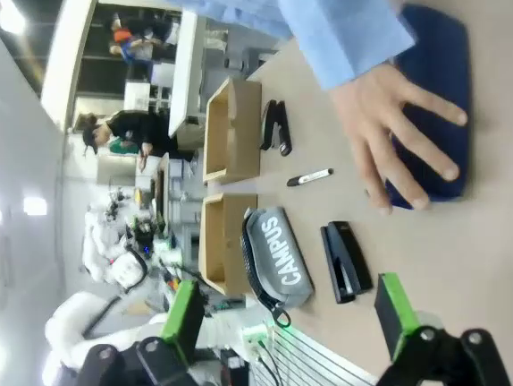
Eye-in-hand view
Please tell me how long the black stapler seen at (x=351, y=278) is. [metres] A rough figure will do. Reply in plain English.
I'd guess 0.11 meters.

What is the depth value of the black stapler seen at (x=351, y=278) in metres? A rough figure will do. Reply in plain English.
I'd say 0.42 meters.

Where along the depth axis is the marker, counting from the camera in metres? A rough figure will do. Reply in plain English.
0.59 meters, roughly.

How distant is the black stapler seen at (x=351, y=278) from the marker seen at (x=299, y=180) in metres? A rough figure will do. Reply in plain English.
Somewhere around 0.23 meters.

